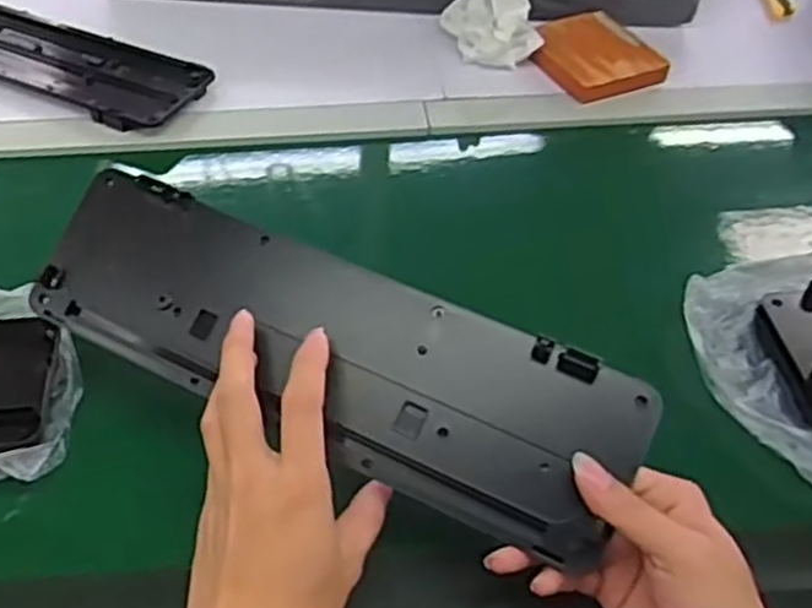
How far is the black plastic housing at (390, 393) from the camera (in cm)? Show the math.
Edge pixels: (69, 219), (632, 476)
Actual span ≈ 34.9 cm
Span in the image = √((632 - 69)² + (476 - 219)²) = 619 px
Focal length ≈ 870 px
Depth = focal length × actual span / span in the image = 870 × 34.9 / 619 = 49.1 cm
